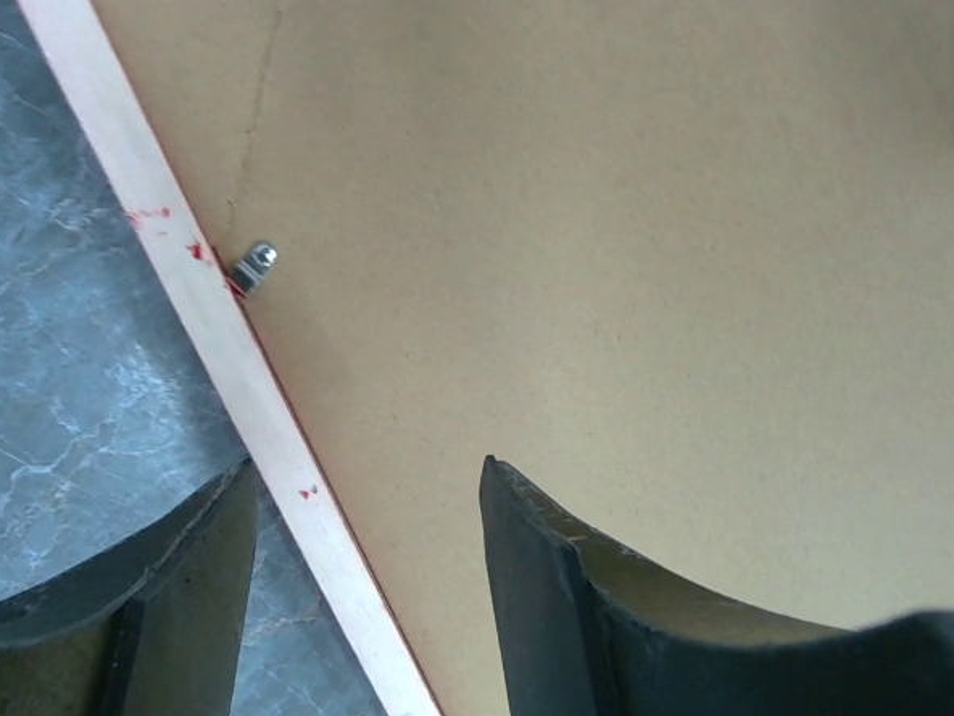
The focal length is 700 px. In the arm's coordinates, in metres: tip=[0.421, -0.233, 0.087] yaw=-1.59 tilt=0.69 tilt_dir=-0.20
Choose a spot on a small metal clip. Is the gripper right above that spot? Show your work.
Small metal clip: at (250, 270)
Going straight down, the gripper lands at: (339, 406)
Error right in the picture ≈ -0.025 m
Error up in the picture ≈ 0.041 m
Picture right, in the arm's axes = (cos(yaw), sin(yaw)) = (cos(-1.59), sin(-1.59)) = (-0.019, -1.000)
Picture up, in the arm's axes = (-sin(yaw), cos(yaw)) = (1.000, -0.019)
Move = error right × picture right + error up × picture up = -0.025 × (-0.019, -1.000) + 0.041 × (1.000, -0.019) = (0.041, 0.024) m
Target = tip + move = (0.421, -0.233) + (0.041, 0.024) = (0.462, -0.209) m
Length of the move = √(0.041² + 0.024²) = 0.048 m
Lined up (within 0.02 m)? 0.048 ≥ 0.02, so no
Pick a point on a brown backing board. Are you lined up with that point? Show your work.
Brown backing board: at (664, 270)
Going straight down, the gripper lands at: (339, 406)
Error right in the picture ≈ 0.102 m
Error up in the picture ≈ 0.041 m
Picture right, in the arm's axes = (cos(yaw), sin(yaw)) = (cos(-1.59), sin(-1.59)) = (-0.019, -1.000)
Picture up, in the arm's axes = (-sin(yaw), cos(yaw)) = (1.000, -0.019)
Move = error right × picture right + error up × picture up = 0.102 × (-0.019, -1.000) + 0.041 × (1.000, -0.019) = (0.039, -0.103) m
Target = tip + move = (0.421, -0.233) + (0.039, -0.103) = (0.460, -0.336) m
Length of the move = √(0.039² + (-0.103)²) = 0.110 m
Lined up (within 0.02 m)? 0.110 ≥ 0.02, so no
